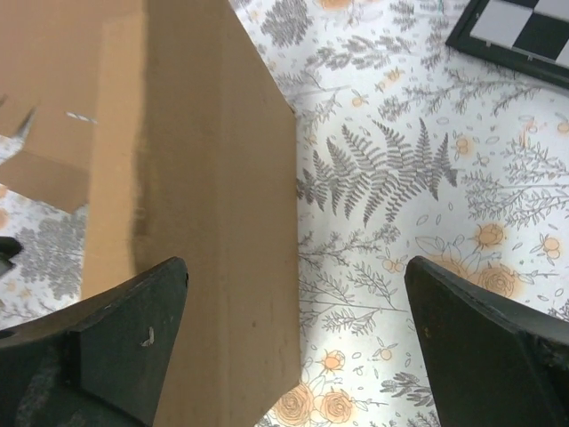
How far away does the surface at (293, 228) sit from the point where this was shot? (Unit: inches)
I'd estimate 14.3 in.
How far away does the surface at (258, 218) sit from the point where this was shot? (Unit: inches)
I'd estimate 11.3 in.
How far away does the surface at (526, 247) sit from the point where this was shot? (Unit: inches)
I'd estimate 11.9 in.
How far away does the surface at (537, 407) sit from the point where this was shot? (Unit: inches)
I'd estimate 2.6 in.
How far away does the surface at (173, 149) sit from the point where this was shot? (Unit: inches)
I'd estimate 7.7 in.
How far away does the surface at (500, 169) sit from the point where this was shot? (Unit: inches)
I'd estimate 12.5 in.
